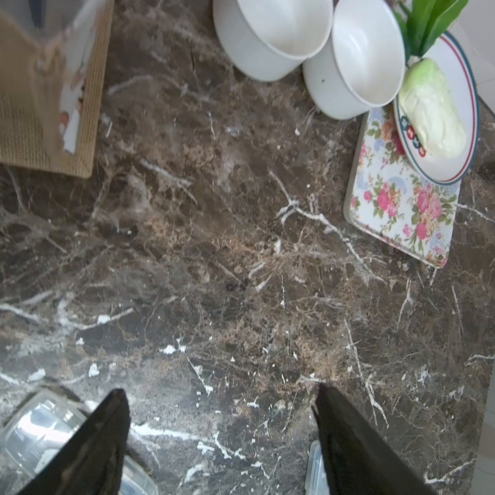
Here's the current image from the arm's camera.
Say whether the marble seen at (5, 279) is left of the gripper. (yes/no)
Yes.
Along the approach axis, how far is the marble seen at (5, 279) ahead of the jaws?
10.7 cm.
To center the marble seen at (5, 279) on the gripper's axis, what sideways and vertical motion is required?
Left by 15.5 cm and down by 2.1 cm.
